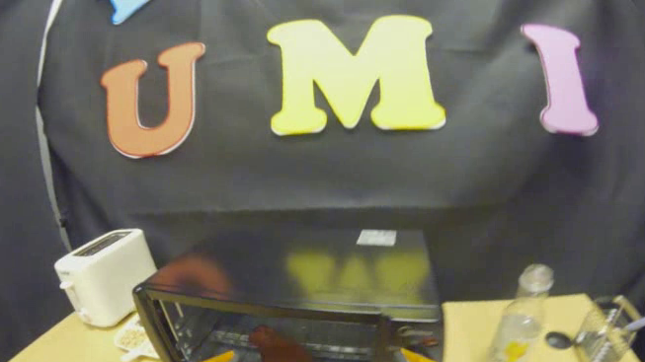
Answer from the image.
Input: Which of the two, the electric oven located at (312, 337) or the spot at pixel (206, 153), is further from the camera? Answer in JSON.
Output: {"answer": "spot at pixel (206, 153)"}
Input: From this vantage point, how far off is the spot at pixel (307, 54), in centimeters? Answer in JSON.
Output: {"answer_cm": 65.0}
Input: Could you estimate how far the spot at pixel (522, 328) is from the camera, in centimeters? Answer in JSON.
Output: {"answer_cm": 28.0}
Input: Ranking the spot at pixel (483, 268) and the spot at pixel (402, 238) by distance from the camera, which comes out farther? Answer in JSON.
Output: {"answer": "spot at pixel (483, 268)"}
Input: What's the straight distance from the spot at pixel (483, 268) over to the electric oven located at (312, 337), in centimeters? Answer in JSON.
Output: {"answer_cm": 44.2}
Input: need distance the spot at pixel (448, 242) to the spot at pixel (522, 328)
I need it in centimeters. Answer in JSON.
Output: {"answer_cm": 34.6}
